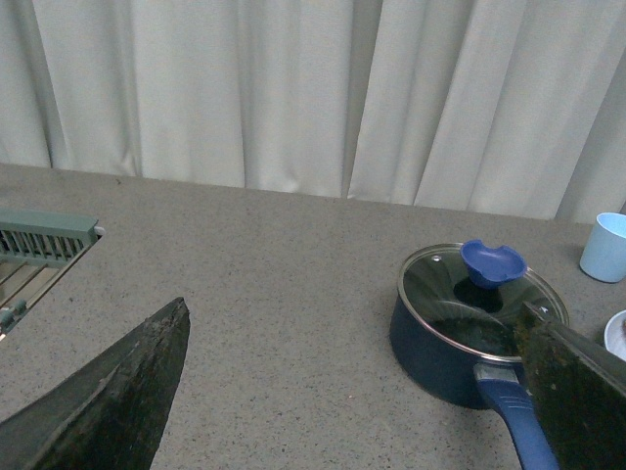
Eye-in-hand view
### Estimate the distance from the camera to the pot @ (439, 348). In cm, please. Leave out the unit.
36.3

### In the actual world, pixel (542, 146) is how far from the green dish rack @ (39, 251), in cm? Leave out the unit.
85.5

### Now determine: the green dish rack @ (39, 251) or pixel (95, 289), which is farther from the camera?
green dish rack @ (39, 251)

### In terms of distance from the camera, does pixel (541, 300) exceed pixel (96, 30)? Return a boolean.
false

